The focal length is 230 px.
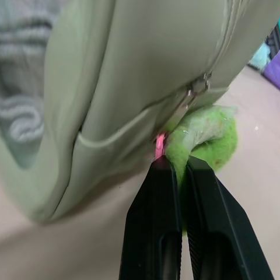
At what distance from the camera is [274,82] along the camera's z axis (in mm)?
372

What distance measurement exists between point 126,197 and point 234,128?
74 mm

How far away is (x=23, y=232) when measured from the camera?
10.8 cm

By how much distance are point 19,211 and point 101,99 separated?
0.08 meters

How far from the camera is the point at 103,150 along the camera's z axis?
7.9cm

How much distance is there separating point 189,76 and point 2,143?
104 millimetres

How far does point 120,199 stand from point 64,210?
1.35 inches

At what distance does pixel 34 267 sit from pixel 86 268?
0.073ft

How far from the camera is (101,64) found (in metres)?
0.06

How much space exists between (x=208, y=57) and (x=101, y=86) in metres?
0.04

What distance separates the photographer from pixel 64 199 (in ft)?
0.35

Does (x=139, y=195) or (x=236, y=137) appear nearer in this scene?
(x=139, y=195)

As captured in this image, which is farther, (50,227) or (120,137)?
(50,227)

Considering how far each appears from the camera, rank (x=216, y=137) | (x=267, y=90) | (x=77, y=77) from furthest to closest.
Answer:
(x=267, y=90), (x=216, y=137), (x=77, y=77)

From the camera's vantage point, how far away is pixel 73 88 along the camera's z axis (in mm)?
66

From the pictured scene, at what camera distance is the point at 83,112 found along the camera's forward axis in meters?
0.07

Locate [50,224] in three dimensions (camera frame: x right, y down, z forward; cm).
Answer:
(-4.3, 4.1, 11.3)

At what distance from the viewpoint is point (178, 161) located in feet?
0.26

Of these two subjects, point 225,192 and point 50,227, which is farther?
point 50,227

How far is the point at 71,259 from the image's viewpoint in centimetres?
10.8

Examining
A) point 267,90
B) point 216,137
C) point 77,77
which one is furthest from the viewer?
point 267,90

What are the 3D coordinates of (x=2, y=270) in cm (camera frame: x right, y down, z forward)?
(-5.7, 5.4, 9.8)

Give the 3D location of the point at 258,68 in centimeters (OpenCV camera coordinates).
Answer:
(20.5, -12.4, 38.5)
